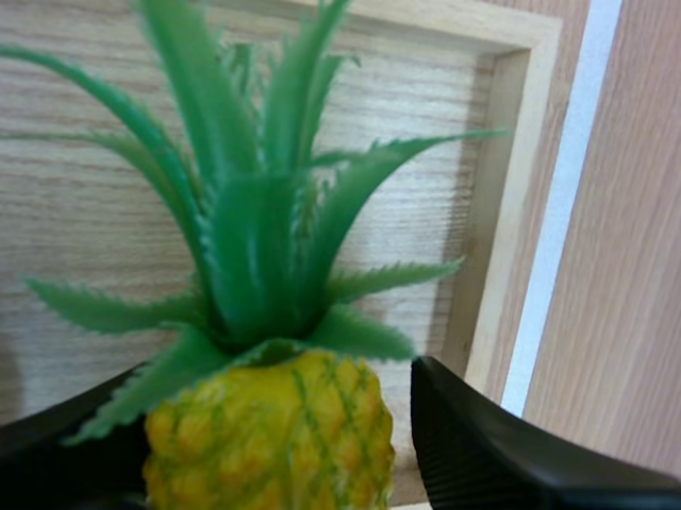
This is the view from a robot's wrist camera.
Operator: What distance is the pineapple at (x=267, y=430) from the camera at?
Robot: 7.3 centimeters
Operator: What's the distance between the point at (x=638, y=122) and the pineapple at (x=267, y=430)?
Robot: 16.3 centimeters
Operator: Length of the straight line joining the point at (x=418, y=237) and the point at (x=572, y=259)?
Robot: 7.3 centimeters
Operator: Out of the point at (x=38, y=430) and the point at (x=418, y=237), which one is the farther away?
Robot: the point at (x=418, y=237)
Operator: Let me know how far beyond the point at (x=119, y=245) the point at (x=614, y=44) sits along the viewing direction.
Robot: 2.8 centimeters
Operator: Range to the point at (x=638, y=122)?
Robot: 14.8 centimeters
